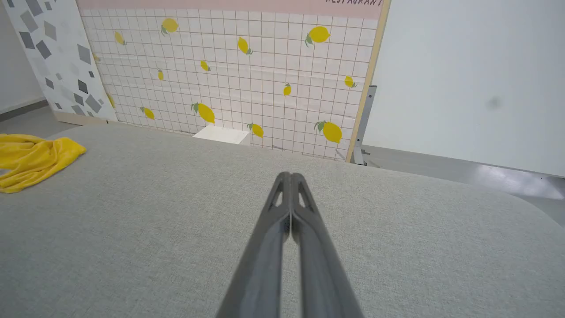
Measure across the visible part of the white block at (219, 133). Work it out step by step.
Physical span ≈ 23.7 cm
Opposite edges: (200, 130), (249, 139)
Span in the image = sqrt((249 - 200)^2 + (139 - 130)^2) = 50 px
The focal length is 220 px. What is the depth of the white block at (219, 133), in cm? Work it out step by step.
Depth = focal length * physical span / span in the image = 220 * 23.7 / 50 = 104.3 cm
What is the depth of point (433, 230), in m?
0.300
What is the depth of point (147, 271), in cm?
22.8
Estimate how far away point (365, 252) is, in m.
0.259
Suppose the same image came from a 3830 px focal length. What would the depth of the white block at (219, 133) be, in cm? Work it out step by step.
Depth = focal length * physical span / span in the image = 3830 * 23.7 / 50 = 1815.4 cm
